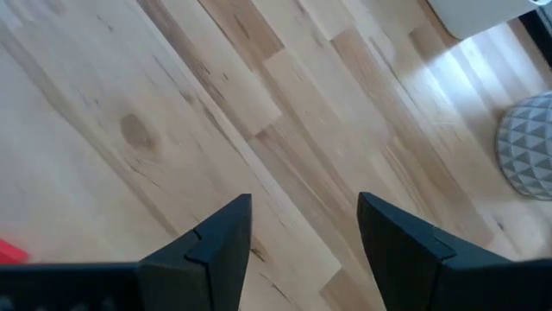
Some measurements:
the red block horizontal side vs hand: Left
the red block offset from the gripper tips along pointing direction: 49 millimetres
